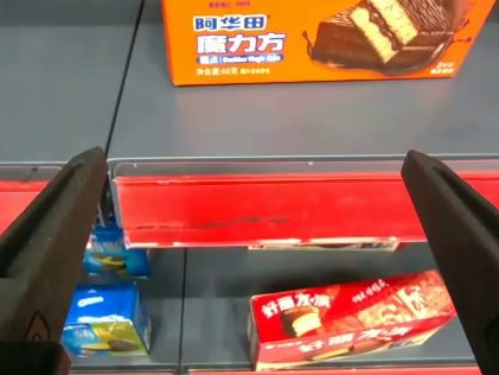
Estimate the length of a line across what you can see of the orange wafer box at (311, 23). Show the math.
Real size ≈ 17.7 cm
Endpoints: (165, 23), (484, 23)
Size in the image = 484 − 165 = 319 px
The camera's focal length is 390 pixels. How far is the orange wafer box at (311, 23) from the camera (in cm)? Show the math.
Distance = focal length × real size / size in the image = 390 × 17.7 / 319 = 21.6 cm
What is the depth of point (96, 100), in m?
0.24
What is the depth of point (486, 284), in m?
0.09
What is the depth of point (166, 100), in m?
0.24
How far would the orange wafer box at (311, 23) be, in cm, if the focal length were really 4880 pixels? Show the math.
Distance = focal length × real size / size in the image = 4880 × 17.7 / 319 = 270.8 cm
